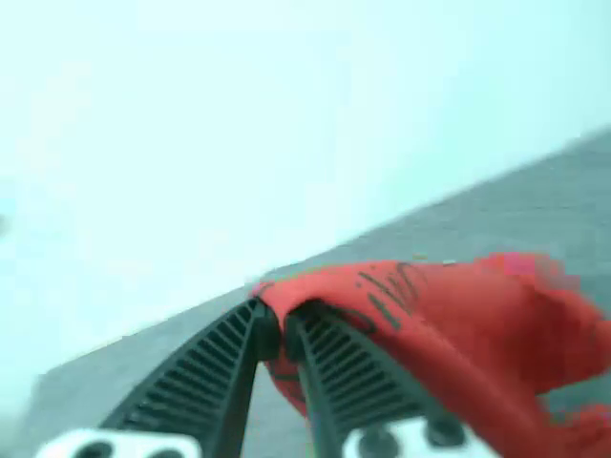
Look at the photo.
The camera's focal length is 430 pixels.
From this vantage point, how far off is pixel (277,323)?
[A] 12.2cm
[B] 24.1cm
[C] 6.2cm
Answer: A
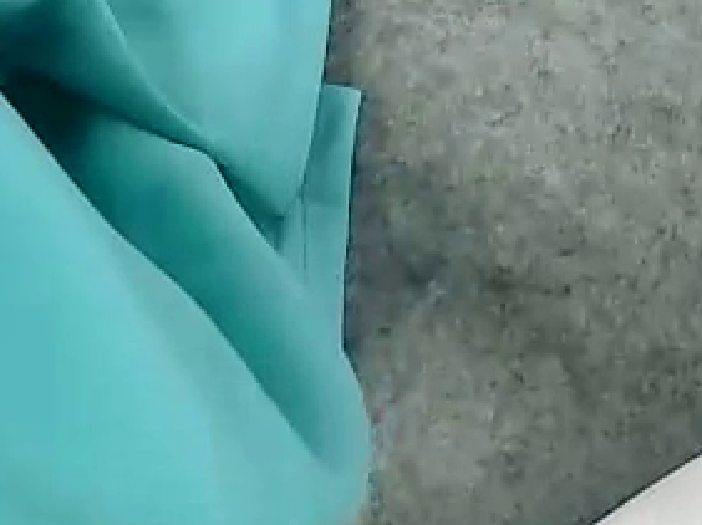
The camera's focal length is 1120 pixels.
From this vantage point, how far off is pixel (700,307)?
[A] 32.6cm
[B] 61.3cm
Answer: A
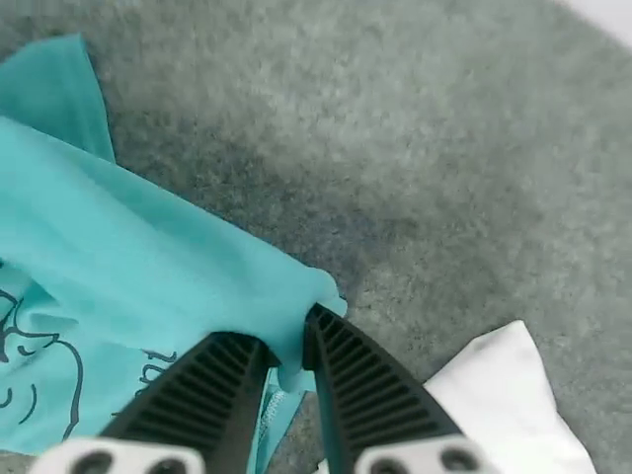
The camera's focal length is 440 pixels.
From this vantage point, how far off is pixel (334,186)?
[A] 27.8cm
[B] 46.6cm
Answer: A
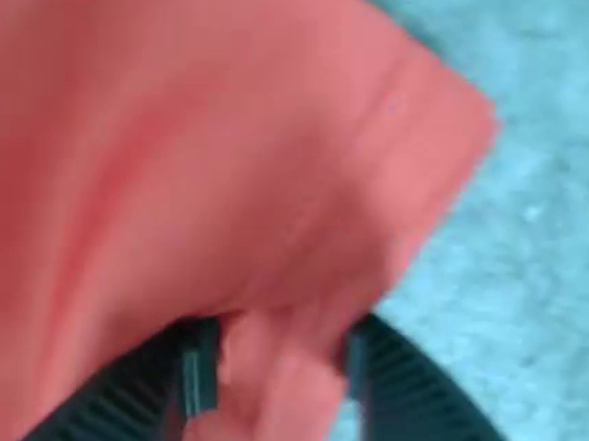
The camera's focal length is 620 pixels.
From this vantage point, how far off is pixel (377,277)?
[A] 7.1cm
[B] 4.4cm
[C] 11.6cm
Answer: C
